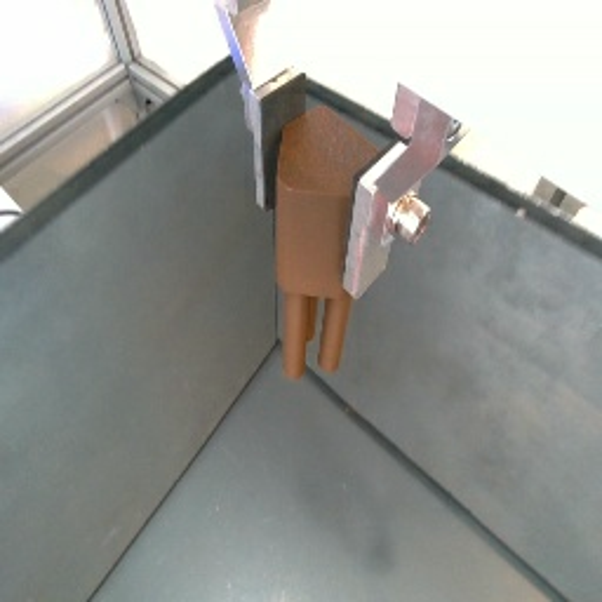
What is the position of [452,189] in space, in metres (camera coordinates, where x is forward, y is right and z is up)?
(0.341, 0.148, 0.080)

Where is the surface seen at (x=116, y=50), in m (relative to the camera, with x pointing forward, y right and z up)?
(0.755, -0.367, 0.393)

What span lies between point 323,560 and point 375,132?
0.308 m

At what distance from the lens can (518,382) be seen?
32.0cm

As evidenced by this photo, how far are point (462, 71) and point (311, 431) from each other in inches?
13.69

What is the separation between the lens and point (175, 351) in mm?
361

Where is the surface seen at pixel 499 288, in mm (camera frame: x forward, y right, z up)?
(325, 183, 10)

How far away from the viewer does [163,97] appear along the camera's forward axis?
28.64 inches

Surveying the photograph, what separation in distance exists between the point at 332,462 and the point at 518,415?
17.4 centimetres

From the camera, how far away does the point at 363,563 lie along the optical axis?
334mm

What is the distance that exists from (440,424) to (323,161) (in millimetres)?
281

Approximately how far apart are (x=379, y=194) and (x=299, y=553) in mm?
304

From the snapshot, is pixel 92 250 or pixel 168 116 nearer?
pixel 92 250

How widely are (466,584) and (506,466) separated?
8.6 cm

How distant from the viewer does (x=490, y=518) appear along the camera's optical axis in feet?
1.089

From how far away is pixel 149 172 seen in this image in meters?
0.345

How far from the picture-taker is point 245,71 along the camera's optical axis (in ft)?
0.415

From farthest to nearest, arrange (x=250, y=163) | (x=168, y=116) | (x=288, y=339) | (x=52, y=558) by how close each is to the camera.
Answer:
(x=250, y=163), (x=168, y=116), (x=52, y=558), (x=288, y=339)

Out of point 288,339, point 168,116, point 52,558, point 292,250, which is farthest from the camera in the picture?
point 168,116

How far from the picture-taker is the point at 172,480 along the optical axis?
0.361 metres

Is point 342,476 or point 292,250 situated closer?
point 292,250

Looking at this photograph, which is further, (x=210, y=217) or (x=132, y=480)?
(x=210, y=217)

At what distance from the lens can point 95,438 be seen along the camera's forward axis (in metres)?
0.321
